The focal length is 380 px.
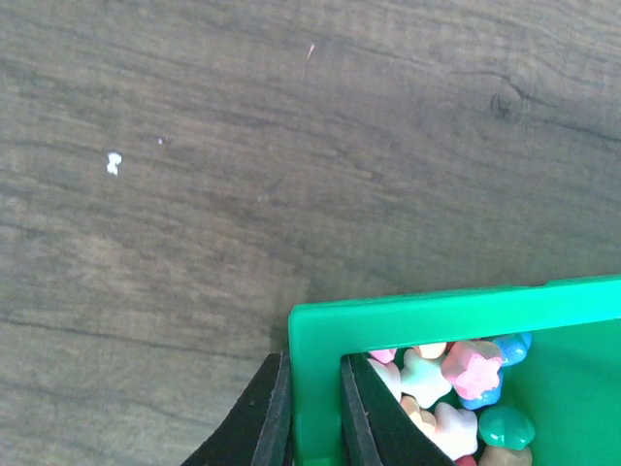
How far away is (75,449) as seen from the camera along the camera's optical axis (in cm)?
14.1

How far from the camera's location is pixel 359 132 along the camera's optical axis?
16.9cm

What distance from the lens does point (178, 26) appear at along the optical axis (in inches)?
6.14

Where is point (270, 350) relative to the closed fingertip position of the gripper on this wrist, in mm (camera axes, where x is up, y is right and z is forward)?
(-13, -19, 62)

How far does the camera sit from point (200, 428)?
150 millimetres

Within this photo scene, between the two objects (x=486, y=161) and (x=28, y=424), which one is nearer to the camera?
(x=28, y=424)

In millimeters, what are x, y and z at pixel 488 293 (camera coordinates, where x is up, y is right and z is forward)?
(-14, 41, 90)

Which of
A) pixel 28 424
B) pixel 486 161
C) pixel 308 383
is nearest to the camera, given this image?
pixel 308 383

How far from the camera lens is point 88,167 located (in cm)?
14.7

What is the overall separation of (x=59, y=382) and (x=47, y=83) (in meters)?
0.114

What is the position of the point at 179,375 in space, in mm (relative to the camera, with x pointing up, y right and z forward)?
(-55, -54, 149)

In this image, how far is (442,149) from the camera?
0.176 meters

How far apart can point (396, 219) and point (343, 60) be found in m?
0.075

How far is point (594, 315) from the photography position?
0.312ft

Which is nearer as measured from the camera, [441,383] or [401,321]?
[401,321]

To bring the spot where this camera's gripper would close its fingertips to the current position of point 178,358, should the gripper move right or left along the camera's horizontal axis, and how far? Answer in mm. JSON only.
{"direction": "left", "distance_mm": 55}

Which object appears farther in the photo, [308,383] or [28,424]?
[28,424]

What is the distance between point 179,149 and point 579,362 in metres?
0.175

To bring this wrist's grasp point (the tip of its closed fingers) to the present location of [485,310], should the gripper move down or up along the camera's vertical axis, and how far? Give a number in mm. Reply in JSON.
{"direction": "up", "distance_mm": 17}

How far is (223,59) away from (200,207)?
0.207 feet

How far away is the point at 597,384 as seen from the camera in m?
0.136

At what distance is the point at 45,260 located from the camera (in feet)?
0.467

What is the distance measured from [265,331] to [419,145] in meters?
0.108

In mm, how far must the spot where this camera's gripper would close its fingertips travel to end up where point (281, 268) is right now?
69

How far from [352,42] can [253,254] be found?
0.105 metres

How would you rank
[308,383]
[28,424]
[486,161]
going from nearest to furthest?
[308,383] < [28,424] < [486,161]

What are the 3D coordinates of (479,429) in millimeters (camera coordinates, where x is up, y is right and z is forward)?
(-80, 69, 156)
